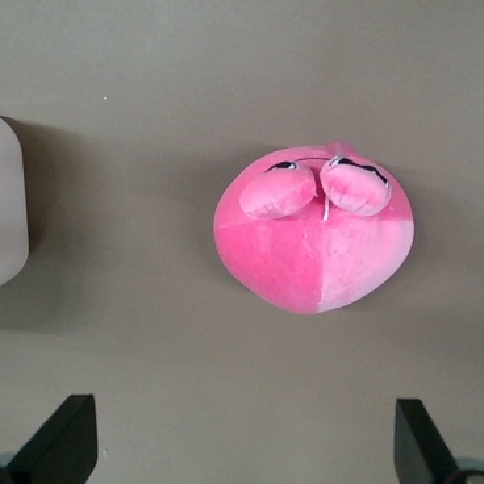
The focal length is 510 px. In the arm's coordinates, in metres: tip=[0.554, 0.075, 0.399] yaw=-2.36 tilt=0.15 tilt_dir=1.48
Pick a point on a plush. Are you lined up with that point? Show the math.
Plush: at (314, 220)
Where the gripper would land: (304, 231)
Error right in the picture ≈ 0.008 m
Error up in the picture ≈ 0.010 m
Picture right, in the arm's axes = (cos(yaw), sin(yaw)) = (cos(-2.36), sin(-2.36)) = (-0.710, -0.704)
Picture up, in the arm's axes = (-sin(yaw), cos(yaw)) = (0.704, -0.710)
Move = error right × picture right + error up × picture up = 0.008 × (-0.710, -0.704) + 0.010 × (0.704, -0.710) = (0.001, -0.013) m
New position = tip + move = (0.554, 0.075) + (0.001, -0.013) = (0.555, 0.062) m
Distance to move = √(0.001² + (-0.013)²) = 0.013 m
Lined up (within 0.02 m)? 0.013 < 0.02, so yes
